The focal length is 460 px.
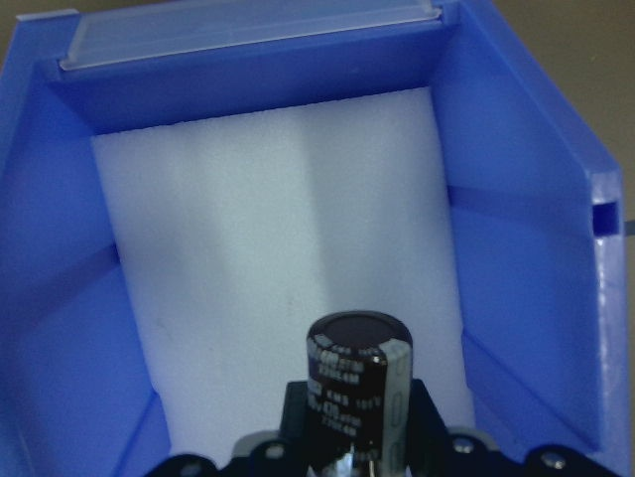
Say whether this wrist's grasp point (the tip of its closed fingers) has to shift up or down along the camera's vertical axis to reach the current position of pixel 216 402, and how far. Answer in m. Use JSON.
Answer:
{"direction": "down", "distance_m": 0.039}

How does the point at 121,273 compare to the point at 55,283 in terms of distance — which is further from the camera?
the point at 121,273

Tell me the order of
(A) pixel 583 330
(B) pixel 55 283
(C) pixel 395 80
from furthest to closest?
(C) pixel 395 80 > (B) pixel 55 283 > (A) pixel 583 330

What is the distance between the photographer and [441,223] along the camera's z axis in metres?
0.271

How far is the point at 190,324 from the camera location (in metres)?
0.263

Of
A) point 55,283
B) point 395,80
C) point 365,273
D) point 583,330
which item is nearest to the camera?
point 583,330

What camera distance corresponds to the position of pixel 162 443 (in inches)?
10.23

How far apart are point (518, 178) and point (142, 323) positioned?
210 mm

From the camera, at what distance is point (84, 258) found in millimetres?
218

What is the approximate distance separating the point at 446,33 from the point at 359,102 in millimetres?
60

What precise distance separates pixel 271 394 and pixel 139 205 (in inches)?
5.23

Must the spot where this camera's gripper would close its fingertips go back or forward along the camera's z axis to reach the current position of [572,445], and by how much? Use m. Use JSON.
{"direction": "forward", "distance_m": 0.029}

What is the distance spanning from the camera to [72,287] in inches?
8.08

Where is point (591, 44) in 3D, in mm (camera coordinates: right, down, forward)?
(161, -115, 274)

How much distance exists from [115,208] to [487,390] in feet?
0.763

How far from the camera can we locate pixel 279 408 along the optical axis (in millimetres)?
275

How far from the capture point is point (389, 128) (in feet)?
0.850

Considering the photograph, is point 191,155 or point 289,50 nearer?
point 289,50

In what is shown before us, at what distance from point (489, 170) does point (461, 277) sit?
0.256 ft

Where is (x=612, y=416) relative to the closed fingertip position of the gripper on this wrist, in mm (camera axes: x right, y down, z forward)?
(95, 6, 7)

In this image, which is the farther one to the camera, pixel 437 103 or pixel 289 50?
pixel 437 103

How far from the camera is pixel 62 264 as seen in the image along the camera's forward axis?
200 mm

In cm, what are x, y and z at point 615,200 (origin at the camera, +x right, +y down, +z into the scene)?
(9.8, -1.2, 15.3)

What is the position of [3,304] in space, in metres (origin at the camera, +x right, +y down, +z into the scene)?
(-0.111, 0.024, 0.158)

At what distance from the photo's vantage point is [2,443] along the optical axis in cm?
15.1

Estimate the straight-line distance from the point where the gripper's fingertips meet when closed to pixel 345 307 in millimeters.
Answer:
112

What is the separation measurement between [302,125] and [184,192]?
75mm
